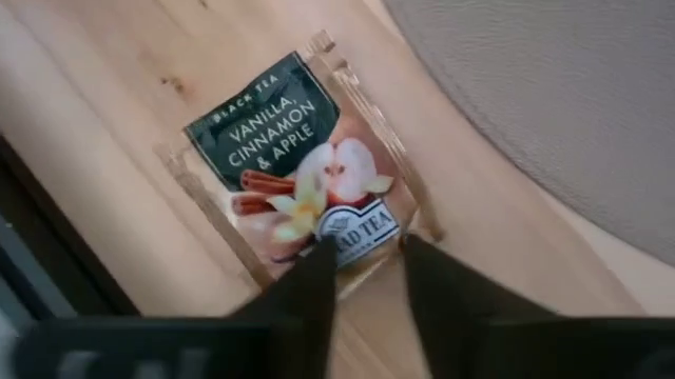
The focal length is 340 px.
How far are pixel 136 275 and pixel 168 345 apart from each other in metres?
0.093

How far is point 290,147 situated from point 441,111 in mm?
45

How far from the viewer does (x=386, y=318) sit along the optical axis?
102mm

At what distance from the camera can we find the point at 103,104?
11.1 cm

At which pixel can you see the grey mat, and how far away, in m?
(570,117), 0.093 m

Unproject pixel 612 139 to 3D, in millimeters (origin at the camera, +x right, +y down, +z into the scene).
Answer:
(75, -15, 93)

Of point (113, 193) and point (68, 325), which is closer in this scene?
point (68, 325)

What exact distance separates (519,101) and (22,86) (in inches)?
6.23

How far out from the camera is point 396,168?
0.096m

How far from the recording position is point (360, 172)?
0.311 feet

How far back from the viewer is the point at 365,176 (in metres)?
0.095

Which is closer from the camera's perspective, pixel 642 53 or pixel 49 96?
pixel 642 53

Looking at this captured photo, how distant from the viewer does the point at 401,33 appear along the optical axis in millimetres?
100

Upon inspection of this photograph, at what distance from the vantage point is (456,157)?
0.325 feet

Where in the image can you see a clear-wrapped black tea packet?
(301, 170)

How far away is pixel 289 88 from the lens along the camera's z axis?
0.097 meters

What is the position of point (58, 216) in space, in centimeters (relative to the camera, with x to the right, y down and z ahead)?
(-9.4, 0.8, 11.3)

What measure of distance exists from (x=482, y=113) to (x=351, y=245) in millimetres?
53
